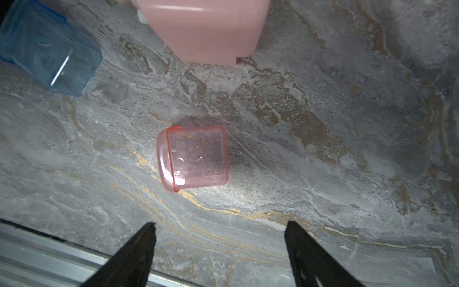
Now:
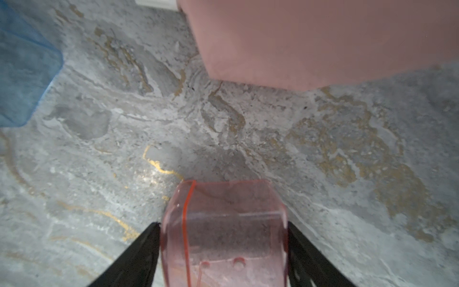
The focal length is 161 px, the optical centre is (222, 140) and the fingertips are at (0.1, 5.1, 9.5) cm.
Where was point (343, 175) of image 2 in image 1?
[270, 119]
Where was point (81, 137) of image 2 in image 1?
[112, 101]
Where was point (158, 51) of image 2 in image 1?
[154, 48]
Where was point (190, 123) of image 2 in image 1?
[174, 89]
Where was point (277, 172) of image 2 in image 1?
[228, 118]
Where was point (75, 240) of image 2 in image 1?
[110, 165]
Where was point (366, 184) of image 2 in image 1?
[286, 125]
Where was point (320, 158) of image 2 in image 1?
[254, 109]
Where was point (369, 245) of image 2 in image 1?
[292, 166]
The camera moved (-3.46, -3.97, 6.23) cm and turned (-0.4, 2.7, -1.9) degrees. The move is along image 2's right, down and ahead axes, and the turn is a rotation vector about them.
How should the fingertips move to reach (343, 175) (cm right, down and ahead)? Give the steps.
Match in image 1: (270, 119)
Lens distortion: small
With the camera's turn undone = (270, 119) rotated by (0.4, -2.7, 1.9) degrees = (263, 120)
Parallax in x = 263 - 343 = -80 px
Pixels from centre = 263 - 222 = 41 px
Depth = (focal length * move right - pixels from centre * move ahead) / parallax = (161 * (-3.46) - 41 * 6.23) / (-80) = (-557.06 - 255.43) / (-80) = -812.49 / (-80) = 10.2 cm
Right of the camera = (x - centre x) * depth / focal length = (343 - 222) * 10.2 / 161 = 7.7 cm
Down from the camera = (y - centre y) * depth / focal length = (175 - 140) * 10.2 / 161 = 2.2 cm
From the fingertips = (right, down, depth) - fingertips = (7.7, 2.2, 10.2) - (0.1, 5.1, 9.5) = (7.6, -2.9, 0.7) cm
Between the fingers? no
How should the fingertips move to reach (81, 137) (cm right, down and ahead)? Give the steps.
Match in image 1: (112, 101)
Lens distortion: small
With the camera's turn undone = (112, 101) rotated by (0.4, -2.7, 1.9) degrees = (102, 95)
Parallax in y = 95 - 137 = -42 px
Pixels from centre = 95 - 140 = -45 px
Depth = (focal length * move down - pixels from centre * move ahead) / parallax = (161 * (-3.97) - (-45) * 6.23) / (-42) = (-639.17 - (-280.35)) / (-42) = -358.82 / (-42) = 8.5 cm
Right of the camera = (x - centre x) * depth / focal length = (81 - 222) * 8.5 / 161 = -7.4 cm
Down from the camera = (y - centre y) * depth / focal length = (137 - 140) * 8.5 / 161 = -0.2 cm
From the fingertips = (right, down, depth) - fingertips = (-7.4, -0.2, 8.5) - (0.1, 5.1, 9.5) = (-7.5, -5.3, -1.0) cm
Between the fingers? no
